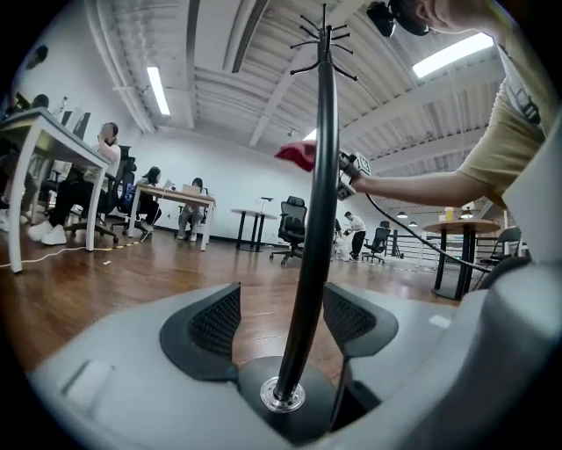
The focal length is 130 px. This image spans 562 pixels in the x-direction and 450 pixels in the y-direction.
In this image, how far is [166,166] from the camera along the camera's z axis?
8.039 ft

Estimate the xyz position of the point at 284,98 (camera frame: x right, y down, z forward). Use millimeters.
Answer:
(39, -2362, 2018)

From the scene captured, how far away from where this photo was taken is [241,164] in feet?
10.653

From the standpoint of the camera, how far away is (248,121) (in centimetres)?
273.8

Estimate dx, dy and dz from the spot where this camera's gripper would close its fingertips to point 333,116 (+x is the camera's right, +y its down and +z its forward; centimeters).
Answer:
(9.9, -27.6, 11.9)

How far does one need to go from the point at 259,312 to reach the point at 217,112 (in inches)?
151.11

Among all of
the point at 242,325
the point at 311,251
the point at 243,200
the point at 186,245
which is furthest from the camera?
the point at 243,200

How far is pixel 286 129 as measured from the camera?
2.902m

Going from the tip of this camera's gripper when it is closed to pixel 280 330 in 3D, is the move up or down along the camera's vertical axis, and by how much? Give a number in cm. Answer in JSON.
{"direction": "down", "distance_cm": 43.5}

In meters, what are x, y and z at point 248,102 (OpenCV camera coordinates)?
(-0.704, -2.462, 2.154)

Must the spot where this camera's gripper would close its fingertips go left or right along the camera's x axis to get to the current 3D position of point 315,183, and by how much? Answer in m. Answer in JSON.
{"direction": "right", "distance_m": 0.049}

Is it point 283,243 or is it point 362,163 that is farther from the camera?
point 283,243

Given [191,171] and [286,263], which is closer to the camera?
[286,263]

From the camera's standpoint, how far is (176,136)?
8.153 ft

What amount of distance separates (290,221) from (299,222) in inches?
7.24

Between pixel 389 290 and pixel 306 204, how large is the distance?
332.2 cm

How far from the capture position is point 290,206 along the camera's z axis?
7.793ft

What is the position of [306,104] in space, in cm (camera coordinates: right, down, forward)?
(45.0, -228.6, 207.0)

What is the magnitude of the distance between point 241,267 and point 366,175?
4.473 ft

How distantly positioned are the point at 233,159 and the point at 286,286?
3.294 metres

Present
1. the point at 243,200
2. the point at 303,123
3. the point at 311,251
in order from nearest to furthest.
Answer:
the point at 311,251
the point at 303,123
the point at 243,200

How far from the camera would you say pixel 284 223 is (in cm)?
216.8

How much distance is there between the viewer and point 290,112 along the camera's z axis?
7.657 ft

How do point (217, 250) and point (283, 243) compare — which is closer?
point (217, 250)

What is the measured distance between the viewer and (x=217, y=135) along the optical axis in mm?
2924

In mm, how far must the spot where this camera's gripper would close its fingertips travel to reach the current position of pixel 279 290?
941

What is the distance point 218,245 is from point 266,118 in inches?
107.87
